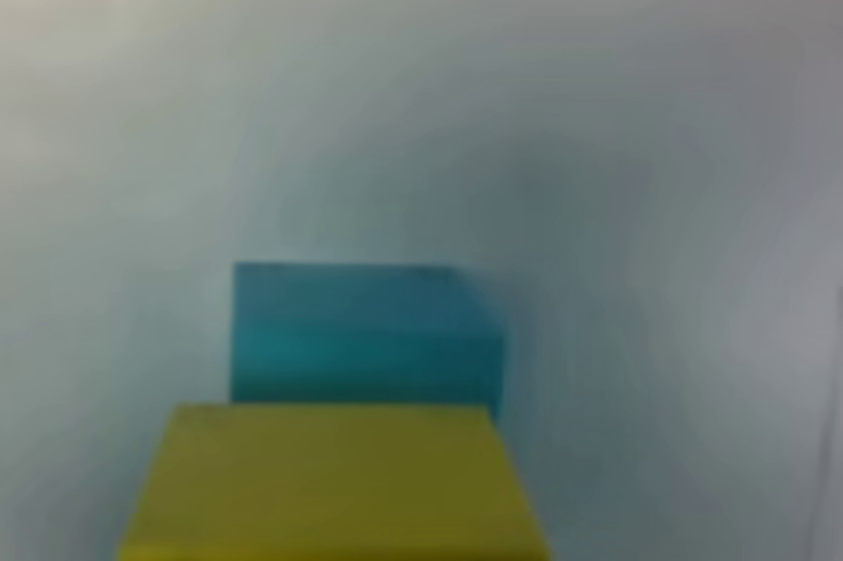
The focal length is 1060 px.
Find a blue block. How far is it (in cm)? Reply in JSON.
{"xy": [365, 335], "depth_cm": 14.7}
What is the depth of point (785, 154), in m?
0.19
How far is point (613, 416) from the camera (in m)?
0.20
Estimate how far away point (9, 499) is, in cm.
19.8
